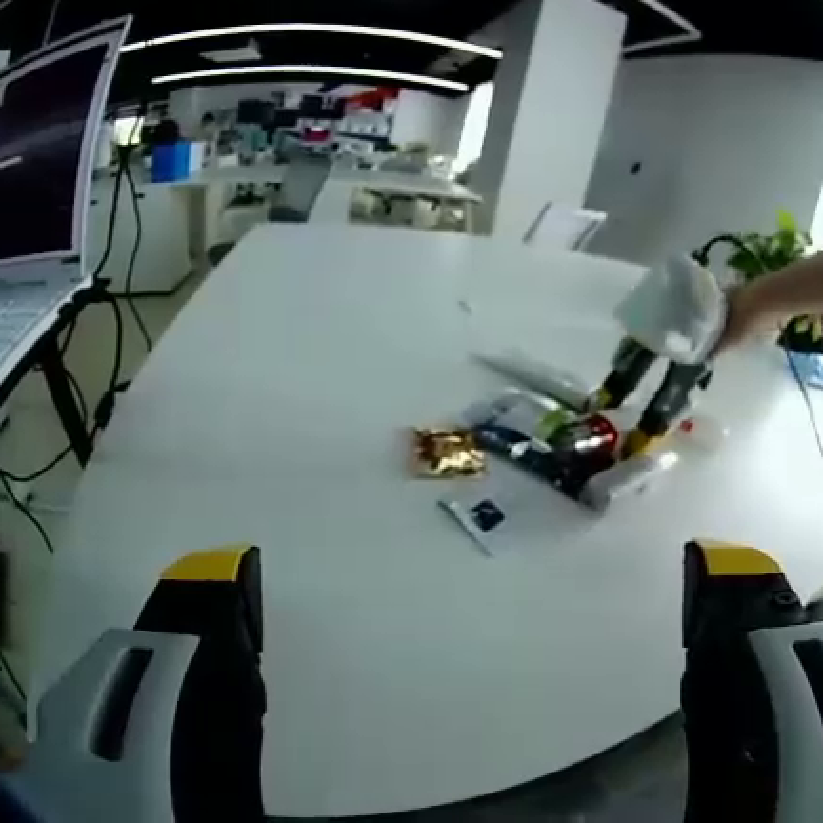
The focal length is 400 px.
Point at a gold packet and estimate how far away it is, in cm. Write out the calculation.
Location: (444, 452)
Endpoints: (414, 452), (482, 452)
Span in pixels = 482 − 414 = 68 px
Physical span ≈ 6.0 cm
Depth = focal length × physical span / span in pixels = 400 × 6.0 / 68 = 35.3 cm
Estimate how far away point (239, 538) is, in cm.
22.9
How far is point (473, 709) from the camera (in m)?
0.165
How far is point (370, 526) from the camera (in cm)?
26.6
